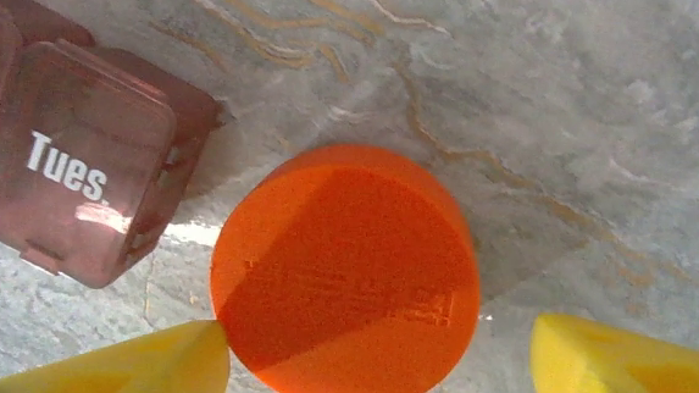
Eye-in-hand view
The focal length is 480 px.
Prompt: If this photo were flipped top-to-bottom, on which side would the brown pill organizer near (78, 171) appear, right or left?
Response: Left

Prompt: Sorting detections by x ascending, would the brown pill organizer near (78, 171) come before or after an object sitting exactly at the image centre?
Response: Before

